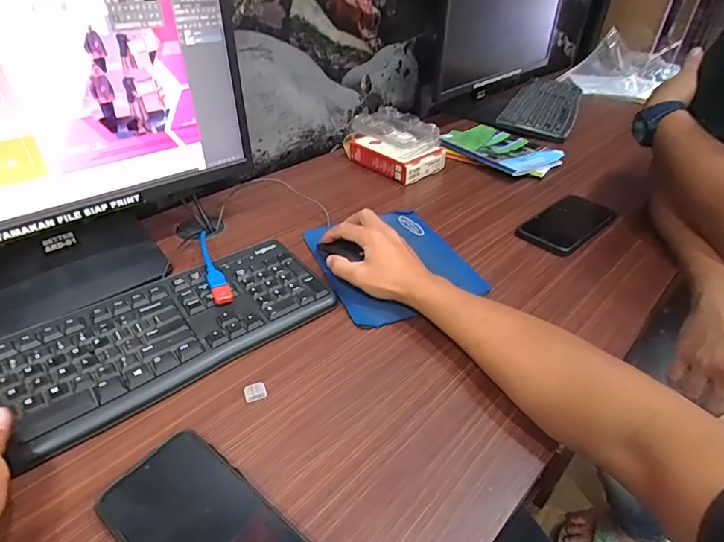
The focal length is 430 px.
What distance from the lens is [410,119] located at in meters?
0.789

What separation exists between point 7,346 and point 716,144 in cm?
82.0

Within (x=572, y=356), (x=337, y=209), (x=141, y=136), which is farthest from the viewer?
(x=337, y=209)

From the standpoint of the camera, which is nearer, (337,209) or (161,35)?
(161,35)

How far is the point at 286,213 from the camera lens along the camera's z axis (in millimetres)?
643

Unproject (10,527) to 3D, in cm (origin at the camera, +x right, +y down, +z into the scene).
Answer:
(-24.6, 17.9, 30.2)

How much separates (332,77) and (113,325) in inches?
23.12

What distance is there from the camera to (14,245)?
54.3 cm

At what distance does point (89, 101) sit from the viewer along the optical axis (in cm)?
45.0

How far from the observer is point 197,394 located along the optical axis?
0.394m

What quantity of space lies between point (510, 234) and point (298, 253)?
30.3cm

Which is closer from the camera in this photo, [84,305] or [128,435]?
[128,435]

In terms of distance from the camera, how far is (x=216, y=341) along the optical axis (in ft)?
1.394

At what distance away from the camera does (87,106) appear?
1.481 feet

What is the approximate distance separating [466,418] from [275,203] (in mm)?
421

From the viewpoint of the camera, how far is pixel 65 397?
368 mm

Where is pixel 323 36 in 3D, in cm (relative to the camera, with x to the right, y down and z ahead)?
(-6.8, -41.3, 76.3)

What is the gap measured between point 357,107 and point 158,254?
528 mm

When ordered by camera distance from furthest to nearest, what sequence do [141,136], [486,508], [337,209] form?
[337,209] > [141,136] > [486,508]

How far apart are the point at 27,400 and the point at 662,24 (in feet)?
6.661

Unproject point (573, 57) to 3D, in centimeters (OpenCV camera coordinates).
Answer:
(74.4, -74.9, 151.8)

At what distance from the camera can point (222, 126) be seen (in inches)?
22.34

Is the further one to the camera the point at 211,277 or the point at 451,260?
the point at 451,260
